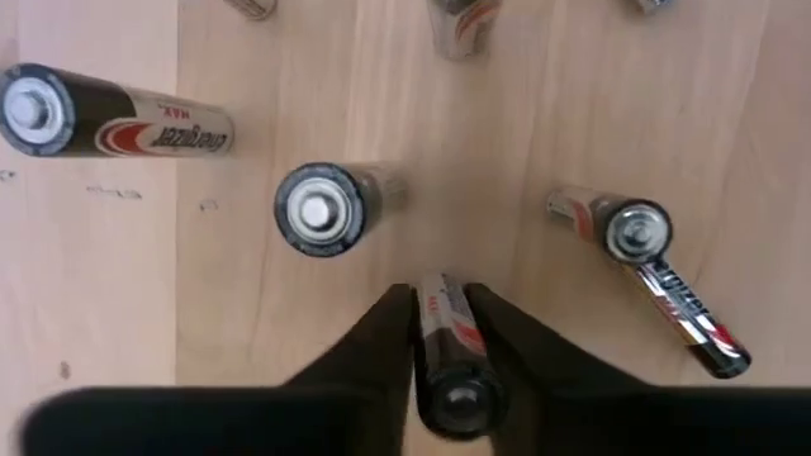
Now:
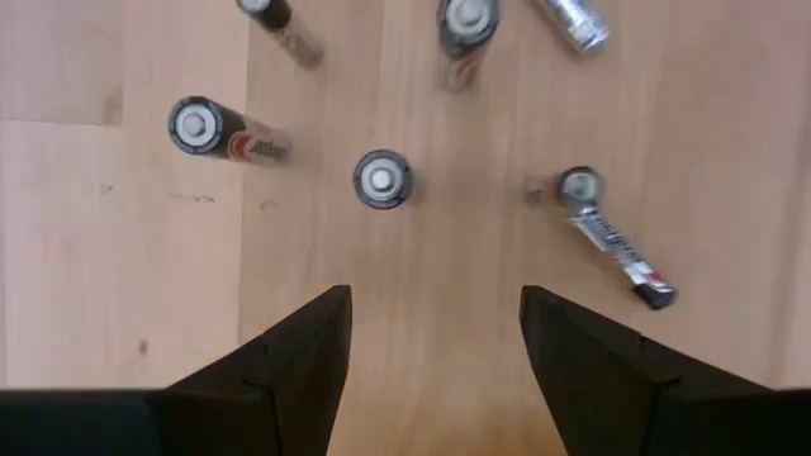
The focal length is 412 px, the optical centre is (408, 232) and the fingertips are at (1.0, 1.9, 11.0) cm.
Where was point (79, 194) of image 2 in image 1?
out of view
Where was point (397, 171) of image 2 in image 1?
[341, 199]
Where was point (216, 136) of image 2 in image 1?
[65, 129]
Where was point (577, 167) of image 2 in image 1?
[632, 201]
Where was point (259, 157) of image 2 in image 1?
[177, 150]
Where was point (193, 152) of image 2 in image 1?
[34, 153]
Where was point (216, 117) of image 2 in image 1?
[62, 99]
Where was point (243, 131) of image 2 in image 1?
[130, 117]
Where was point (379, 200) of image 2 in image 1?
[315, 244]
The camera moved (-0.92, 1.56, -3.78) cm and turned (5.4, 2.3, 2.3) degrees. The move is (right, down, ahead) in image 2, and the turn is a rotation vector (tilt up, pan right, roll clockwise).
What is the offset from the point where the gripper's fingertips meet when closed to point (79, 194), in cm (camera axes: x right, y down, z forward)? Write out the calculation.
In image 1: out of view, so can't triangulate
Estimated depth ≈ 15.5 cm
Right of the camera ≈ -12.6 cm
Down from the camera ≈ -1.4 cm
Offset = (right, down, depth) − fingertips = (-12.6, -1.4, 15.5) − (1.0, 1.9, 11.0) = (-13.6, -3.3, 4.5) cm
Is that point where the fingertips would close? no
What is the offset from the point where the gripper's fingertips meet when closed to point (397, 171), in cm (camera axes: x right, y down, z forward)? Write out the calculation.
In image 1: (341, 199)
Lens distortion: small
With the camera's turn undone = (341, 199) rotated by (-5.4, -2.3, -2.3) degrees = (324, 241)
Shift in x = 324 − 397 = -73 px
Pixels from centre = 324 − 408 = -84 px
Depth = (focal length × move right − pixels from centre × move ahead) ÷ shift = (412 × (-0.92) − (-84) × (-3.78)) ÷ (-73) = (-379.04 − 317.52) ÷ (-73) = -696.56 ÷ (-73) = 9.5 cm
Right of the camera = (x − centre x) × depth ÷ focal length = (397 − 408) × 9.5 ÷ 412 = -0.3 cm
Down from the camera = (y − centre y) × depth ÷ focal length = (171 − 232) × 9.5 ÷ 412 = -1.4 cm
Offset = (right, down, depth) − fingertips = (-0.3, -1.4, 9.5) − (1.0, 1.9, 11.0) = (-1.3, -3.3, -1.5) cm
Is that point where the fingertips would close? no
